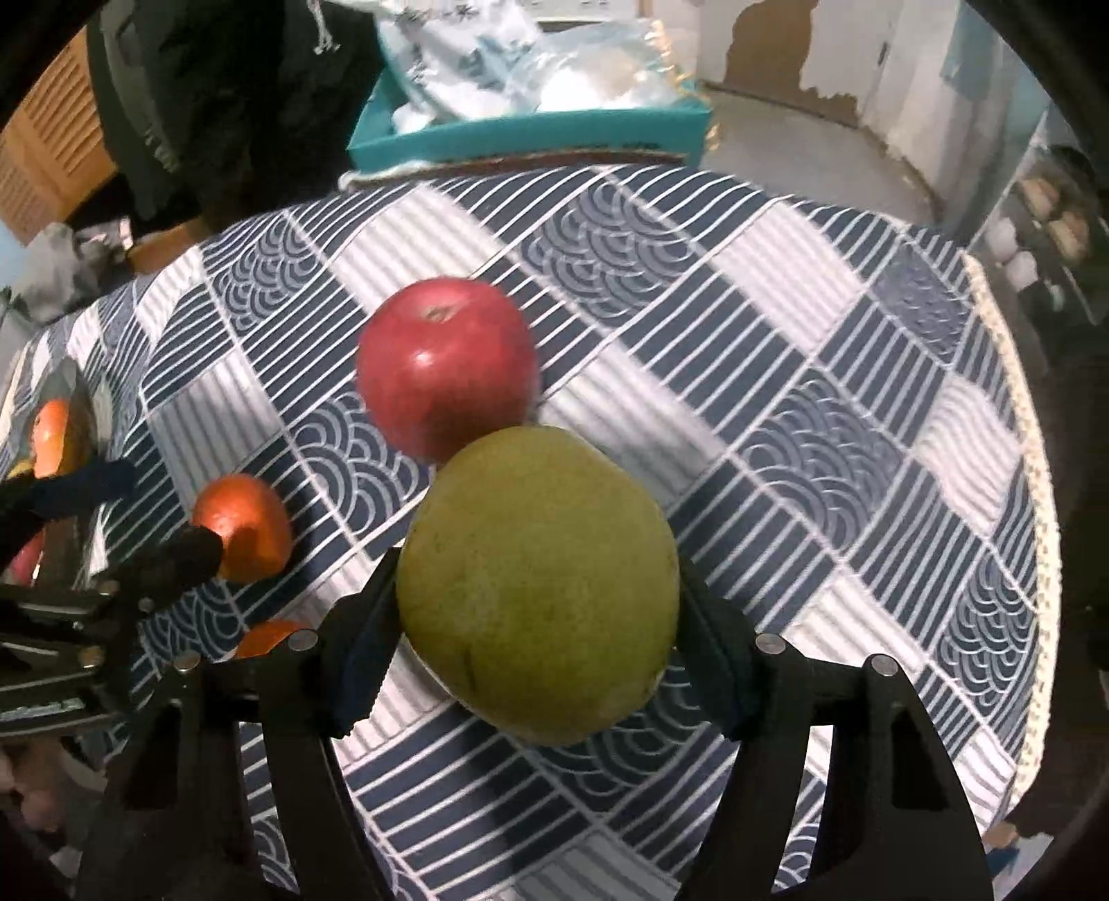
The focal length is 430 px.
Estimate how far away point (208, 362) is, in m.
0.20
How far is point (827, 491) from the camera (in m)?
0.16
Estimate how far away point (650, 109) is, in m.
0.28
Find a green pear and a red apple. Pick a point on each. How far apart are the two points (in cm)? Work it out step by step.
Green pear: at (536, 581), depth ≈ 7.5 cm
Red apple: at (446, 367), depth ≈ 12.9 cm
Difference in the image plane ≈ 5.6 cm
Depth difference = 12.9 - 7.5 = 5.4 cm
Straight-line distance = √(difference in the image plane² + depth difference²) = √(5.6² + 5.4²) = 7.8 cm
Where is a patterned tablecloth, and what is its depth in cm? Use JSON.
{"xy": [796, 360], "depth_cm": 17.9}
